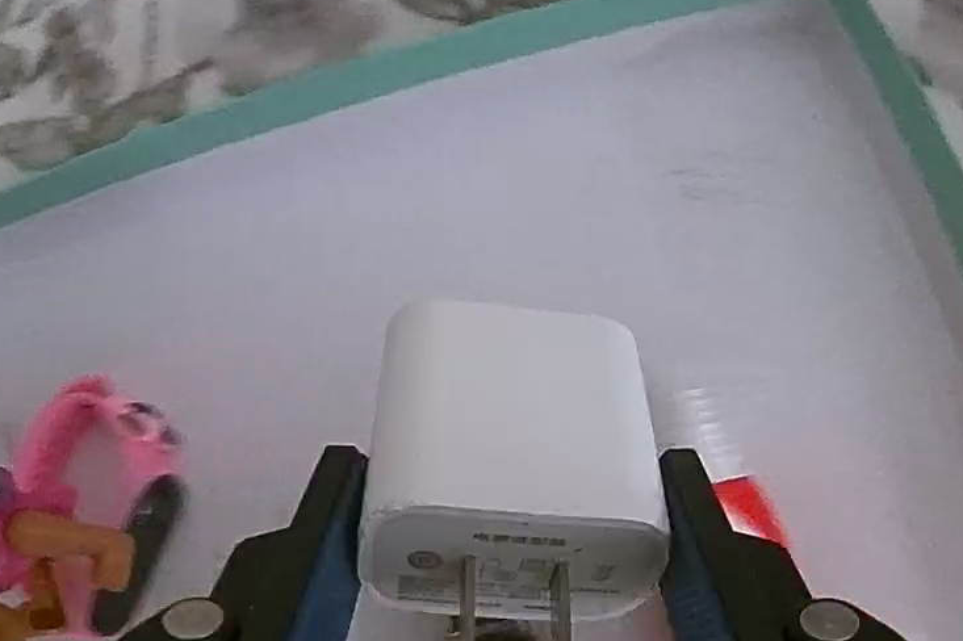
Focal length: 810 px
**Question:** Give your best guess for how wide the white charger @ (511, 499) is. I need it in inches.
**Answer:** Roughly 1.5 in.

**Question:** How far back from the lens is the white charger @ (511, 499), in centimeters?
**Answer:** Roughly 9.6 cm.

